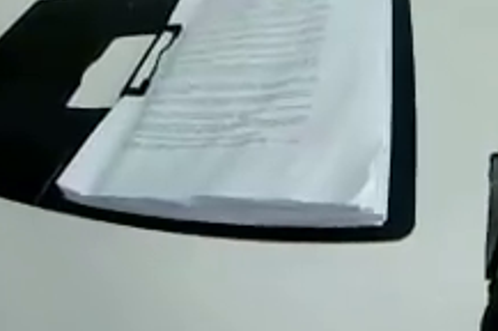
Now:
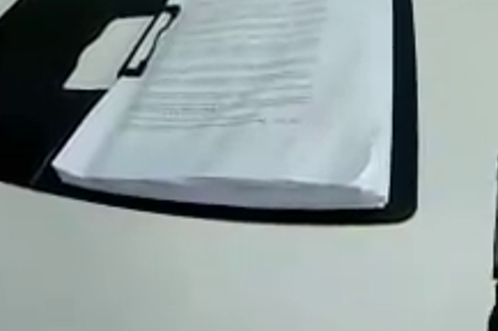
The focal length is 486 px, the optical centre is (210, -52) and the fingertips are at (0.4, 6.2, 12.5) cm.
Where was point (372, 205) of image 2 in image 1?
[371, 223]
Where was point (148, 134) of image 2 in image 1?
[151, 153]
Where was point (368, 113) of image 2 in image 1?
[367, 132]
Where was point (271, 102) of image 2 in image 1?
[272, 121]
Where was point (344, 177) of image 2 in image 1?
[343, 196]
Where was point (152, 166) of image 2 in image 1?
[156, 185]
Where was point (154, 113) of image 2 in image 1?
[157, 132]
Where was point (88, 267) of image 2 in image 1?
[91, 284]
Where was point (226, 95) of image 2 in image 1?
[227, 115]
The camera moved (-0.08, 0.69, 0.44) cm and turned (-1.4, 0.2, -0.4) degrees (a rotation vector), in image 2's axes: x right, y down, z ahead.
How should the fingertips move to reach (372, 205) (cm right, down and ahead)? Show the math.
Match in image 1: (371, 223)
Lens distortion: too large to triangulate
Estimated depth ≈ 21.5 cm
Right of the camera ≈ 8.4 cm
Down from the camera ≈ 13.2 cm
From the fingertips = (right, down, depth) - fingertips = (8.4, 13.2, 21.5) - (0.4, 6.2, 12.5) = (8.0, 7.0, 9.0) cm
Would closing now pinch that exact spot? no
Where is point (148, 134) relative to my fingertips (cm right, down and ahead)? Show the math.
Match in image 1: (151, 153)
Lens distortion: too large to triangulate
Estimated depth ≈ 30.5 cm
Right of the camera ≈ -4.1 cm
Down from the camera ≈ 12.4 cm
From the fingertips = (right, down, depth) - fingertips = (-4.1, 12.4, 30.5) - (0.4, 6.2, 12.5) = (-4.5, 6.2, 18.0) cm
Would closing now pinch that exact spot? no
